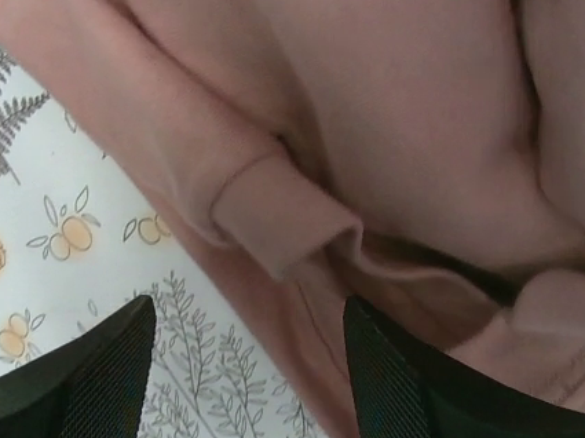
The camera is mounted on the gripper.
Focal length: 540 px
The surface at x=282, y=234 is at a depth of 0.115 metres.
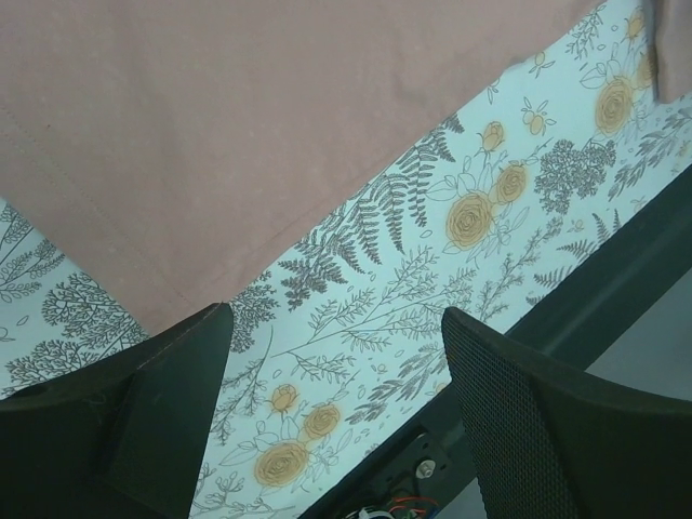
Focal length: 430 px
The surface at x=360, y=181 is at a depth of 0.248 metres.
